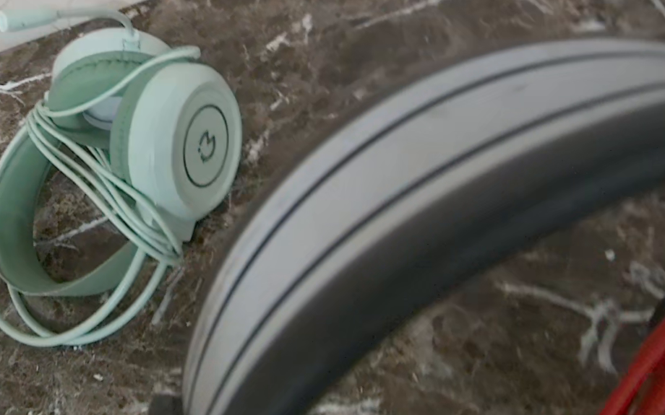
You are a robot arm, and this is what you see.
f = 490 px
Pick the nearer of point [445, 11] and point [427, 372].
Point [427, 372].
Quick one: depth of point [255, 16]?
Approx. 0.401 m.
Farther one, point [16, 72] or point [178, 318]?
Point [16, 72].
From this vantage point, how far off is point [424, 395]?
Approx. 0.299 m.
